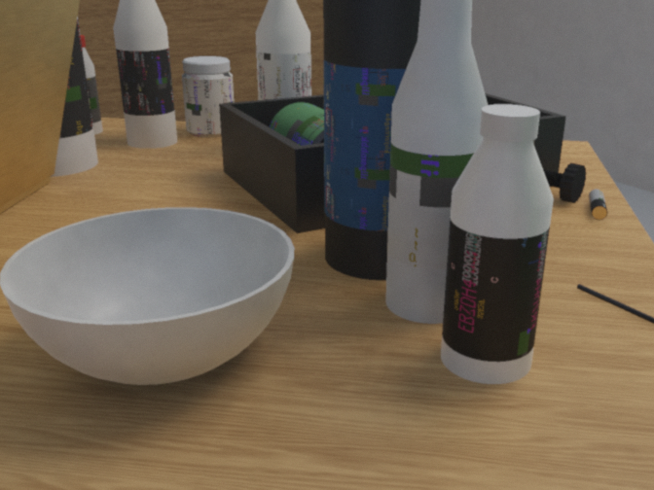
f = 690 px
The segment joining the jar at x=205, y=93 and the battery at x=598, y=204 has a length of 49.6 centimeters.
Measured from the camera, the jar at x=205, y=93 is 87.2 centimeters away.
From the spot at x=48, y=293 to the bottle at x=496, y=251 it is 26.5 centimeters.
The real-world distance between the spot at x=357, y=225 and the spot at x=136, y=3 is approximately 45.9 centimeters.
